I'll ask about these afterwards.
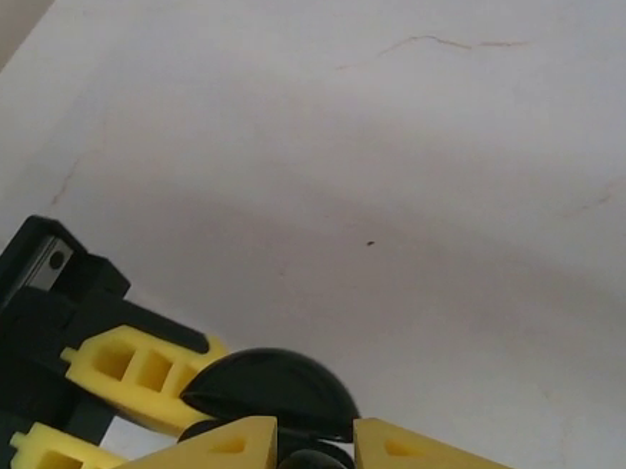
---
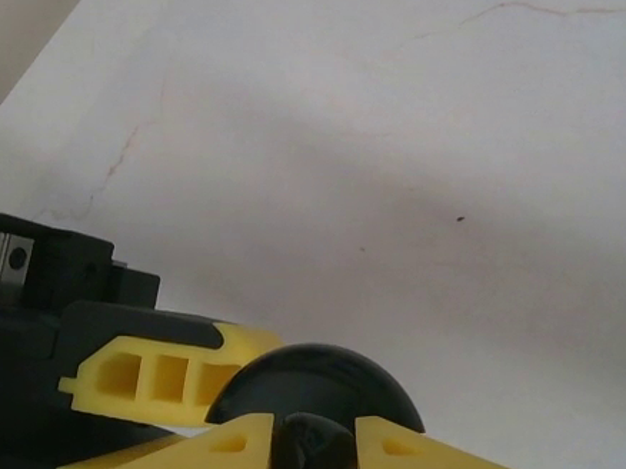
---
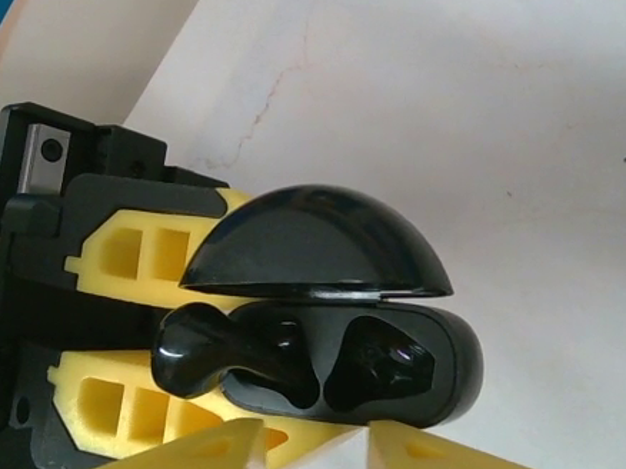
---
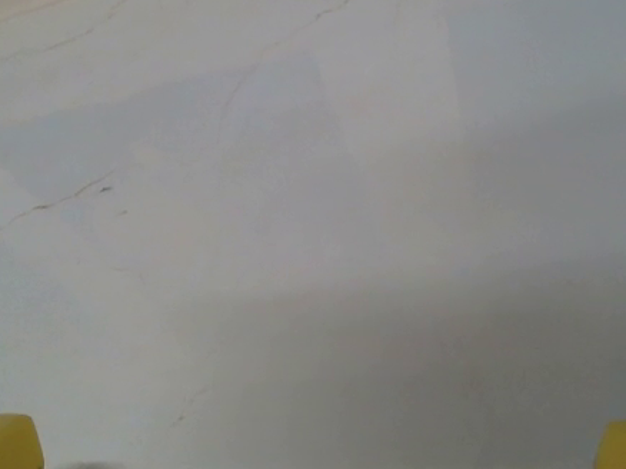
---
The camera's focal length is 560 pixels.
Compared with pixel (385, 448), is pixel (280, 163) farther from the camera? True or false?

True

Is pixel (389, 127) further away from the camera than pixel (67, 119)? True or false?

False

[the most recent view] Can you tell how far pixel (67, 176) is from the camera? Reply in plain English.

12.3 inches, roughly.

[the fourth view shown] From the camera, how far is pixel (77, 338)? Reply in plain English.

Close to 9.4 inches.

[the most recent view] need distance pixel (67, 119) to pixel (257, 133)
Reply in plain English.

5.6 inches

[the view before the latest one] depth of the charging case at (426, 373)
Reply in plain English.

Looks like 3.4 inches.

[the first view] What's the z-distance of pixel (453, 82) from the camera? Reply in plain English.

Somewhere near 13.0 inches.

